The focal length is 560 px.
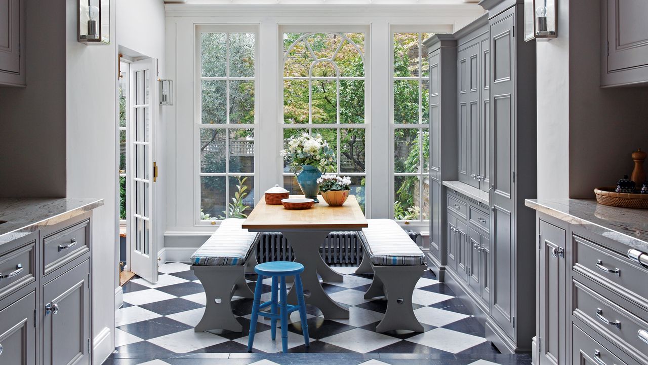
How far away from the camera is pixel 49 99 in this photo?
118 inches

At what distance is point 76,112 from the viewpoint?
123 inches

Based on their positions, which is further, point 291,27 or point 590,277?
point 291,27

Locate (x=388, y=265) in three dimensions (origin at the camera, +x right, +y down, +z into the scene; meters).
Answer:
(0.47, 0.60, 4.10)

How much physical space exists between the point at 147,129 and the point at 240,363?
2.95m

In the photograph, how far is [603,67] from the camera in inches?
113

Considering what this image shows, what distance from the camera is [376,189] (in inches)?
251

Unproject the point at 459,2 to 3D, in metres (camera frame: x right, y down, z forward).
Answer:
(1.50, -1.98, 6.20)

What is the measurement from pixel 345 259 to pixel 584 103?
3648mm

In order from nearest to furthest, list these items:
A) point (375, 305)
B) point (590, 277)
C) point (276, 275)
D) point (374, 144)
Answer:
point (590, 277) → point (276, 275) → point (375, 305) → point (374, 144)

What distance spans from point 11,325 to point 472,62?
13.1ft

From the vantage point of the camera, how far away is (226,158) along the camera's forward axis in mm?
6449

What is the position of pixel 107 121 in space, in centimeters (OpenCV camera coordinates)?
(-139, -39, 361)

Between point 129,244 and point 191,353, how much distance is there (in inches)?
93.6

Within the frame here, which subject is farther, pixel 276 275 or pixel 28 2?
pixel 276 275

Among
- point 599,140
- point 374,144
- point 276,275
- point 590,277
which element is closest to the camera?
point 590,277

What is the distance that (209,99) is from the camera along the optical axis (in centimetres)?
644

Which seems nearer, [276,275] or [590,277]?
[590,277]

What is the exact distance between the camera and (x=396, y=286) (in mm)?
4129

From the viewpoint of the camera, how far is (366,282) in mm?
5504

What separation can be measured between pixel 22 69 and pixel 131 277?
3068 mm

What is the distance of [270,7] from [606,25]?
13.5ft

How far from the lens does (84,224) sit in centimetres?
293
